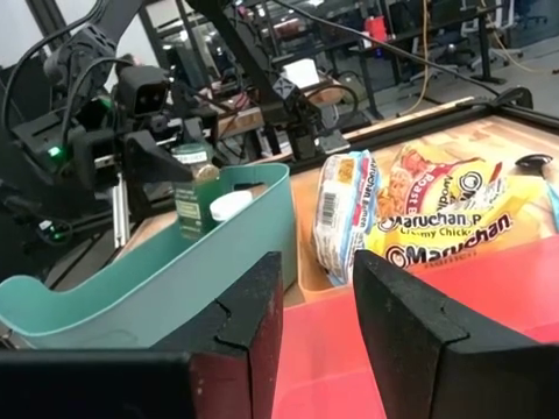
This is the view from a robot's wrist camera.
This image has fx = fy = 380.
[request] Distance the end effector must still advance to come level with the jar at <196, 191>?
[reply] Around 308 millimeters forward.
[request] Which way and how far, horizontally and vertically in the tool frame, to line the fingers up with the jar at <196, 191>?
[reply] Move the gripper 117 millimeters left and 74 millimeters down.
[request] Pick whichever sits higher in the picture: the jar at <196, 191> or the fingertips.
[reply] The jar at <196, 191> is higher in the picture.
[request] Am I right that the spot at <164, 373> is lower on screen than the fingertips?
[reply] Yes.
